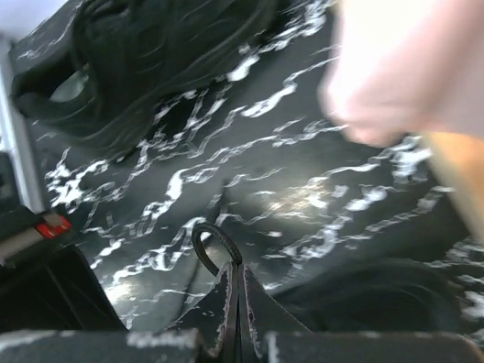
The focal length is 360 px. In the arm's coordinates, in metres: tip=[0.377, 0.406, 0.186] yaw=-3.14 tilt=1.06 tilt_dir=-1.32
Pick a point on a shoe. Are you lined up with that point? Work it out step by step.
Shoe: pixel (136, 52)
Going straight down, the gripper lands at: (323, 272)
Gap right in the picture ≈ -0.134 m
Gap up in the picture ≈ 0.187 m
Picture right, in the arm's axes = (cos(yaw), sin(yaw)) = (cos(-3.14), sin(-3.14)) = (-1.000, -0.002)
Picture up, in the arm's axes = (-sin(yaw), cos(yaw)) = (0.002, -1.000)
Move = gap right × picture right + gap up × picture up = -0.134 × (-1.000, -0.002) + 0.187 × (0.002, -1.000) = (0.134, -0.187) m
New position = tip + move = (0.377, 0.406) + (0.134, -0.187) = (0.511, 0.219) m
Distance to move = √(0.134² + (-0.187)²) = 0.230 m
Lined up (within 0.02 m)? 0.230 ≥ 0.02, so no
